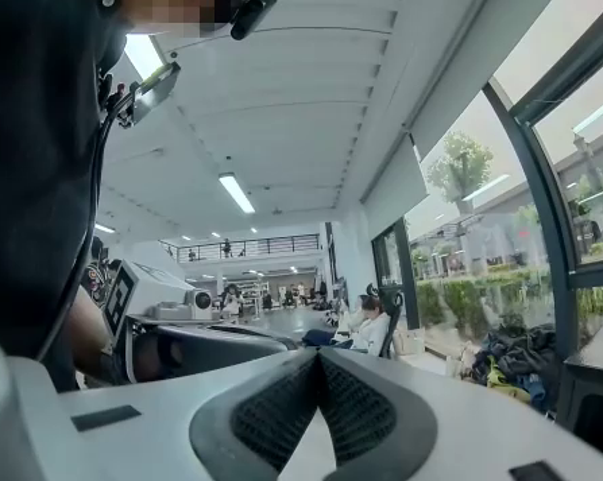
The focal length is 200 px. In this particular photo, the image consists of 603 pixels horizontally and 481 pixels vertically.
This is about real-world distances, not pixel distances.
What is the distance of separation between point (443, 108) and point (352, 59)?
2.627 ft

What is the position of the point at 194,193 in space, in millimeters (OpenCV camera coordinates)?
(-1698, -752, 3047)

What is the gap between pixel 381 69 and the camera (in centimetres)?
134.3

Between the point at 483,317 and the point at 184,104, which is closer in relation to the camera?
the point at 483,317

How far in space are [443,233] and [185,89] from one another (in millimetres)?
2494

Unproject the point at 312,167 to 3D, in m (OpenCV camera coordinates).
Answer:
(0.143, -1.028, 2.779)

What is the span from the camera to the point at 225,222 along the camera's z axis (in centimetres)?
394.8

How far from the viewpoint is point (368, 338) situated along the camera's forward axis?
163.1 centimetres

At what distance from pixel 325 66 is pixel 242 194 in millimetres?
1821

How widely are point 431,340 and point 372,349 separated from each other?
68.2 centimetres

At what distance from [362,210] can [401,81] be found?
7.172 feet

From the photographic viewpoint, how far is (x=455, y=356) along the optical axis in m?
0.95

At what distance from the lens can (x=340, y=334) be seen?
2.07 metres

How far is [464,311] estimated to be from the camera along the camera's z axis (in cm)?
124.7

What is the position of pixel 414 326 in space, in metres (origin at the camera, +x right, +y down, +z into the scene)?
(1.206, 0.930, 1.883)

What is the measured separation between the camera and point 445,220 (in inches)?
55.59

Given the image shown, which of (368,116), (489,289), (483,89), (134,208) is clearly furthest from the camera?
(134,208)

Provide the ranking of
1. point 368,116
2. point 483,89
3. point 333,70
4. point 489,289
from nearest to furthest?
point 483,89 < point 489,289 < point 333,70 < point 368,116

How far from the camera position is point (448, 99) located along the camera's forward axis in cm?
102.2

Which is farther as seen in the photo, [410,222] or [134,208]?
[134,208]

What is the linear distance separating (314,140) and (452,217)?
1.68 meters

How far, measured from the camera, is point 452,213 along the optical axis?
1.32 meters

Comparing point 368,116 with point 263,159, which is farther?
point 263,159
